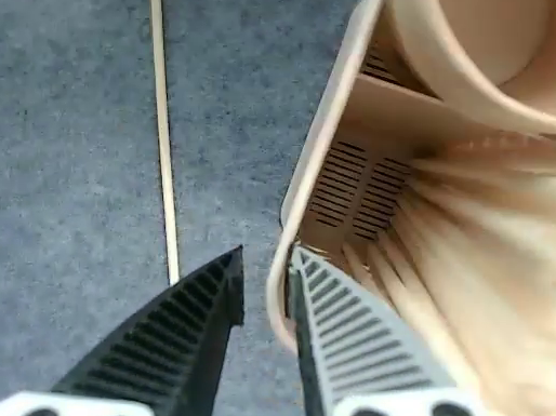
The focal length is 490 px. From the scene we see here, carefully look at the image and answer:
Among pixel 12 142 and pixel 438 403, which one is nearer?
pixel 438 403

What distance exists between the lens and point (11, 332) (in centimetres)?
28.1

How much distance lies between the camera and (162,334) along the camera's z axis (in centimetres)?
9.8

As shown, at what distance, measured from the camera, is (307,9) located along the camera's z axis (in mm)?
269

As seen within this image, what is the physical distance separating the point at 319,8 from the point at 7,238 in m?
0.218

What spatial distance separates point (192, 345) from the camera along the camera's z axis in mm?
98

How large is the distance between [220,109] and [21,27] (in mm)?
119

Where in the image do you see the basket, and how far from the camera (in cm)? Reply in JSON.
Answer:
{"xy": [344, 182], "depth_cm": 29.4}

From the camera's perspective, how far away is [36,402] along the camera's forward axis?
0.075 m

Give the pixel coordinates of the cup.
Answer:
(484,8)

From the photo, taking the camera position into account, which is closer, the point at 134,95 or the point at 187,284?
the point at 187,284

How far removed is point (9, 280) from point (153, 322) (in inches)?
8.67

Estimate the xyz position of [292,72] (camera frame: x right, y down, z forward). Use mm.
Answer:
(8, -75, 273)

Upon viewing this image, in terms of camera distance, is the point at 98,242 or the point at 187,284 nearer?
the point at 187,284

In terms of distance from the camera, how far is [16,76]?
10.35 inches

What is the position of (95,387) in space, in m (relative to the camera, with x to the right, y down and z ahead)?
(-0.031, 0.030, 0.083)

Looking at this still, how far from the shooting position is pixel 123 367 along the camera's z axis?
0.289ft

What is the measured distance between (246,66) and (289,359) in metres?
0.176

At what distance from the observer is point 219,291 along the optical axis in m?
0.116
